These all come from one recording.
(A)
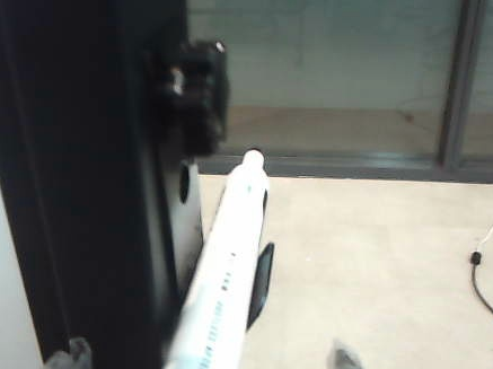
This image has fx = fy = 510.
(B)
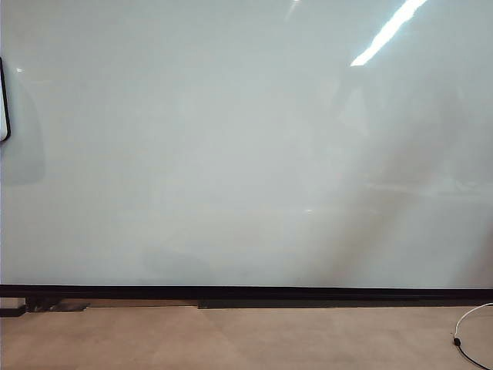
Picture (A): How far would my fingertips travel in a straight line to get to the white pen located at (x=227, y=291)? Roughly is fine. 2 cm
